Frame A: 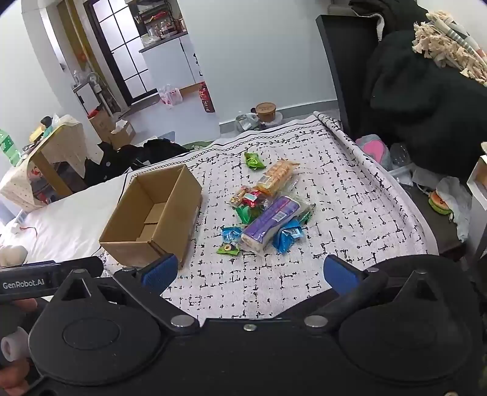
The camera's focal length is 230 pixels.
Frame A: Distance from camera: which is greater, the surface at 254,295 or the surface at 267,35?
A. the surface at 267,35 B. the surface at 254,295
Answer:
A
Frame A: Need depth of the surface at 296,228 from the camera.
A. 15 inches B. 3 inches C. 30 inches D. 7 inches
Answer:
A
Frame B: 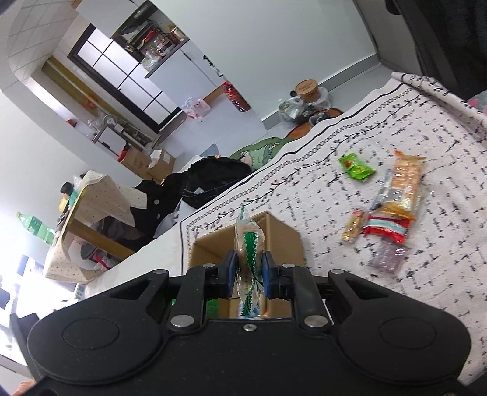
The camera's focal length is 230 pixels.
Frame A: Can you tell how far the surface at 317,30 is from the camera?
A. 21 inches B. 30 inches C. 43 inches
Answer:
C
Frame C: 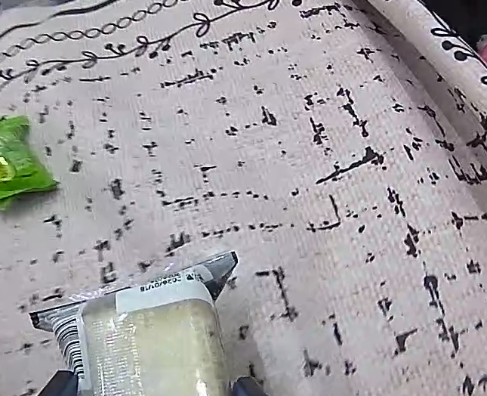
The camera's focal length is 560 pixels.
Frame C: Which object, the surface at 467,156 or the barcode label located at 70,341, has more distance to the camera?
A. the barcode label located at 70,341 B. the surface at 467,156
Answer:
B
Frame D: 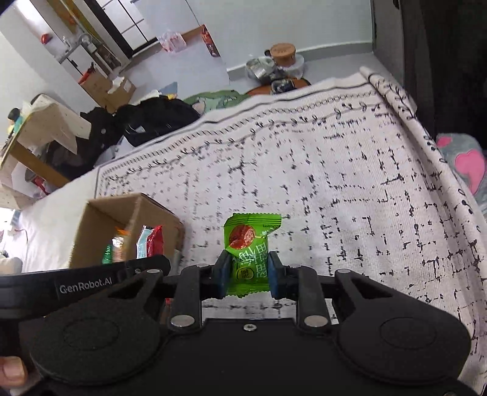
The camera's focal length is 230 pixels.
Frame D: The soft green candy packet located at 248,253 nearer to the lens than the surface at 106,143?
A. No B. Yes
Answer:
B
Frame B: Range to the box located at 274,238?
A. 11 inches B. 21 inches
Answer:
A
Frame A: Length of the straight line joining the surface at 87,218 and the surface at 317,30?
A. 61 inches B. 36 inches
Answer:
A
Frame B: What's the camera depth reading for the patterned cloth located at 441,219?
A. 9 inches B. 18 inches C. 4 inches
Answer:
A
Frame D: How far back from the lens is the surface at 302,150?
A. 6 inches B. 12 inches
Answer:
B
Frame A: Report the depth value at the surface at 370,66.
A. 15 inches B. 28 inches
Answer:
A
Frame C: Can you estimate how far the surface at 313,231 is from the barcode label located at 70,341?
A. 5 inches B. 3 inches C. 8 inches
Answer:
A
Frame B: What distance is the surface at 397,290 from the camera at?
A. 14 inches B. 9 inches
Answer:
B
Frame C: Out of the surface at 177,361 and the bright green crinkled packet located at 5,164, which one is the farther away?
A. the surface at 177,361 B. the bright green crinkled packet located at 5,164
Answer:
B
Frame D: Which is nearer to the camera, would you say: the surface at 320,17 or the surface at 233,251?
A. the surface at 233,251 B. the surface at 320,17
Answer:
A
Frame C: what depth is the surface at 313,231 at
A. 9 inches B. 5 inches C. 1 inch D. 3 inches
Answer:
A
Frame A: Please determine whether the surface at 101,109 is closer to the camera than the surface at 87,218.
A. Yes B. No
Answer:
B
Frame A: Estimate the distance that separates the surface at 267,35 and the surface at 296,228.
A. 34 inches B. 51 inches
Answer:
B
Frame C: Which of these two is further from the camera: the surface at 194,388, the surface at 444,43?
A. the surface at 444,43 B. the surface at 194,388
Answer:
A
